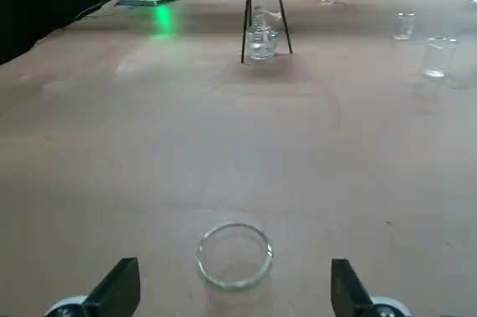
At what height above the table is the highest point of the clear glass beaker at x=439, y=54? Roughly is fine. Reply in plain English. Its top is 5cm up.
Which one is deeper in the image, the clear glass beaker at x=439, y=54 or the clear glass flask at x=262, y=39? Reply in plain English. The clear glass flask lies farther out.
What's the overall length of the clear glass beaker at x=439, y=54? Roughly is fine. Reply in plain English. It's 7cm long.
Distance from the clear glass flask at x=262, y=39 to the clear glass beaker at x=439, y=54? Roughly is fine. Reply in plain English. It's about 33cm.
